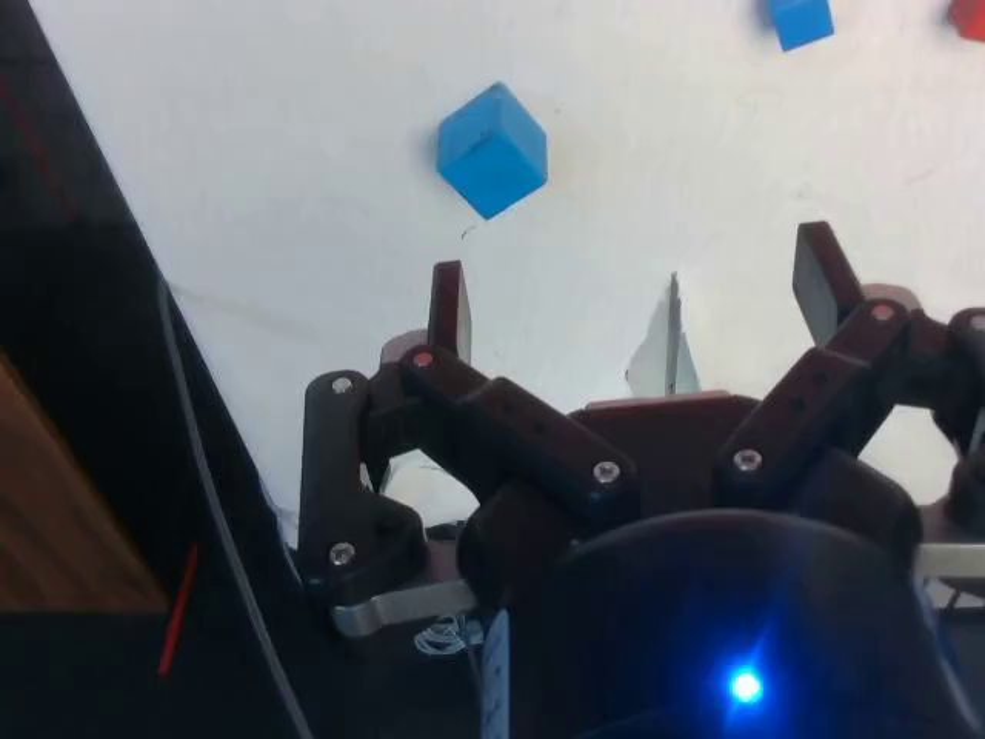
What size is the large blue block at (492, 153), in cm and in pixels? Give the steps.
True span ≈ 6.7 cm
Edges: (460, 106), (522, 198)
Span in pixels = sqrt((522 - 460)^2 + (198 - 106)^2) = 111 px
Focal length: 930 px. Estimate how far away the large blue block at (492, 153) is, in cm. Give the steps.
Depth = focal length * true span / span in pixels = 930 * 6.7 / 111 = 56.1 cm
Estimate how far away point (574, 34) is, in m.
0.545
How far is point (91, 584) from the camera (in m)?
1.707
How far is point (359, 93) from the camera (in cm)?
57.6
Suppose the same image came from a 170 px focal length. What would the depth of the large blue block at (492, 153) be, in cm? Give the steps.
Depth = focal length * true span / span in pixels = 170 * 6.7 / 111 = 10.3 cm
